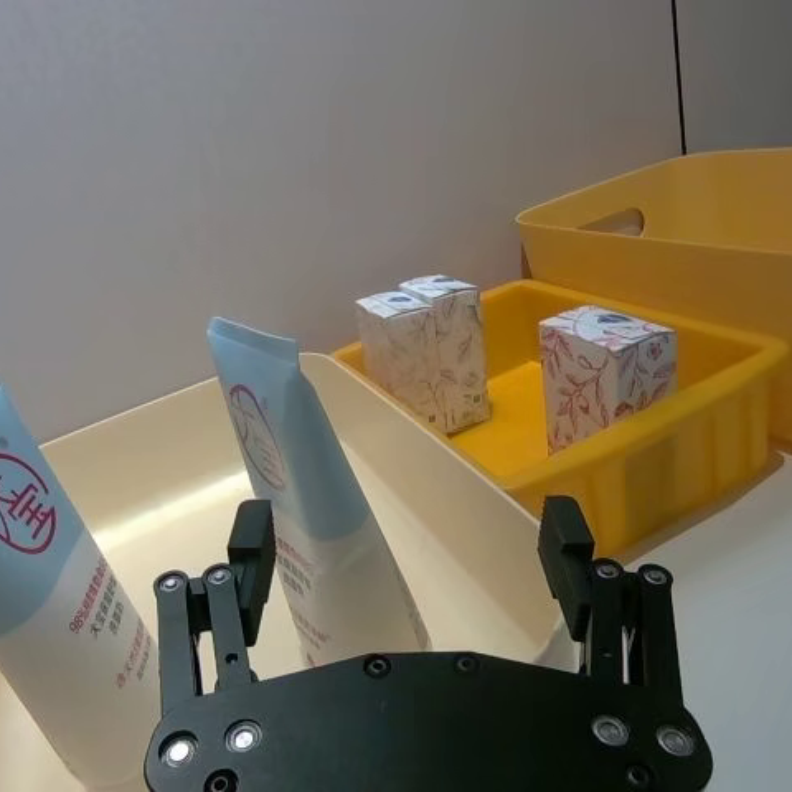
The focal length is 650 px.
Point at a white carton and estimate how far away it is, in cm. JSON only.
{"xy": [609, 362], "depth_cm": 29.0}
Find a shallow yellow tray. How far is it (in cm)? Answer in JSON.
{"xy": [154, 477], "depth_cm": 46.4}
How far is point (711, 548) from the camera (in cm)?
30.9
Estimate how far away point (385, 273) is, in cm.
50.1
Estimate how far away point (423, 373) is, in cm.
43.0
